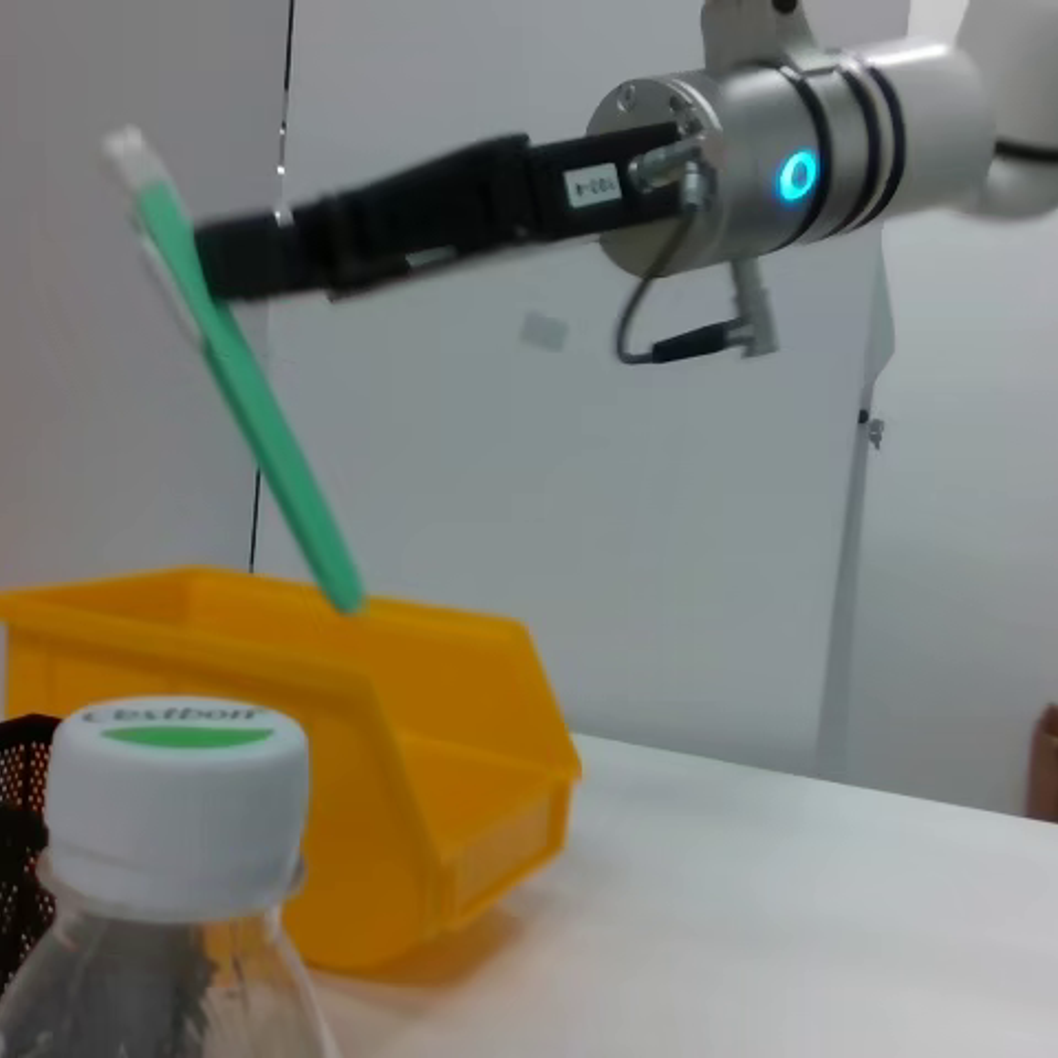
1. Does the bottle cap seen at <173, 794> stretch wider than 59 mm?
no
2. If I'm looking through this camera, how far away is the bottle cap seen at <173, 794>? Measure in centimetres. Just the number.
15.3
